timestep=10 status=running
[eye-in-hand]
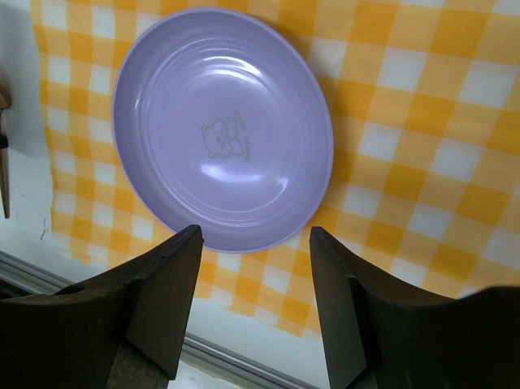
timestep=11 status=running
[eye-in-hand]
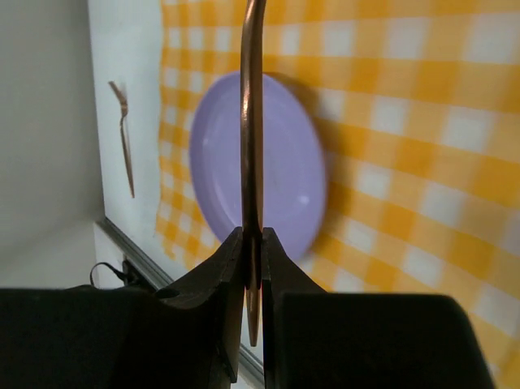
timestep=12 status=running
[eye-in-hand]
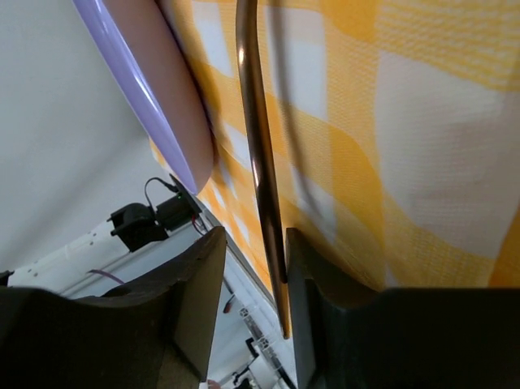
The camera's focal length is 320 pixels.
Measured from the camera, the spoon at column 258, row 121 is 10.1 cm away.
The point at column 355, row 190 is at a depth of 8.3 cm.
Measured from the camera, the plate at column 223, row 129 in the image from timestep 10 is 27.5 cm away.
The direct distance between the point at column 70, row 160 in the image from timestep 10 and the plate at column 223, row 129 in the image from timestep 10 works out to 19.6 cm.
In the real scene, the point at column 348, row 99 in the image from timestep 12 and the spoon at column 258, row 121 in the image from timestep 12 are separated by 3.8 cm, point to point.
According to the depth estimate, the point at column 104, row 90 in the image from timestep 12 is 74.1 cm from the camera.
